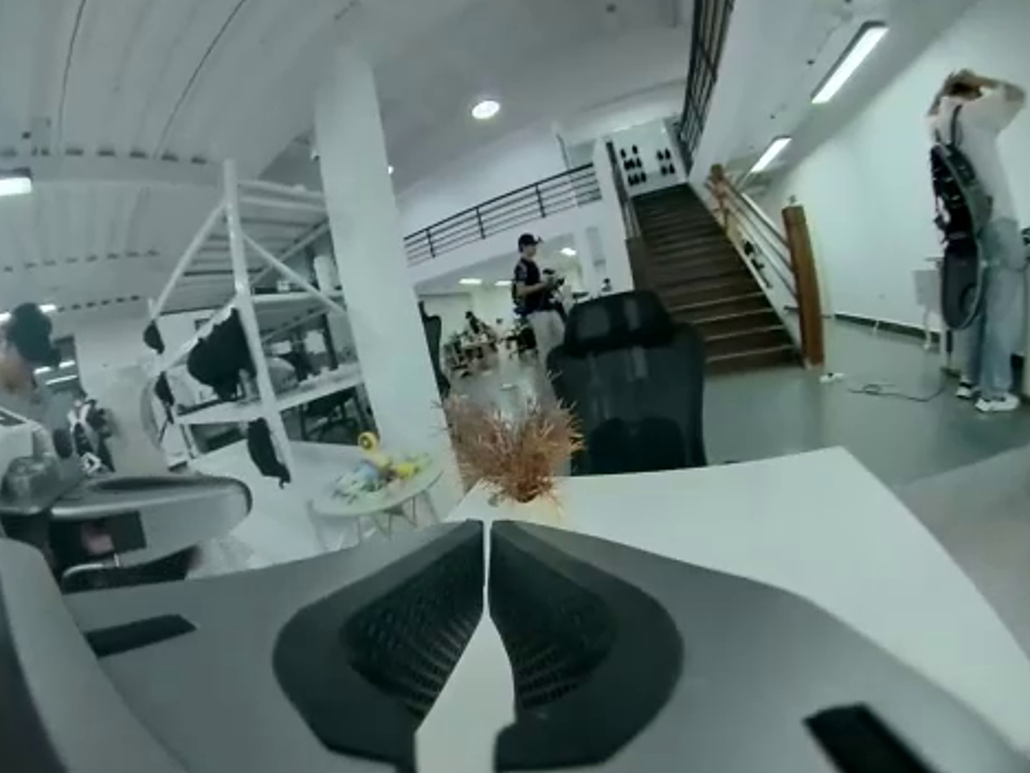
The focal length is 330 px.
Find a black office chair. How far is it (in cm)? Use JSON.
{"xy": [629, 370], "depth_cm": 99.5}
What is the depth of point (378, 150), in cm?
138.3
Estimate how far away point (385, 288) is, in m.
1.364
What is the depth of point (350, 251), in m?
1.325
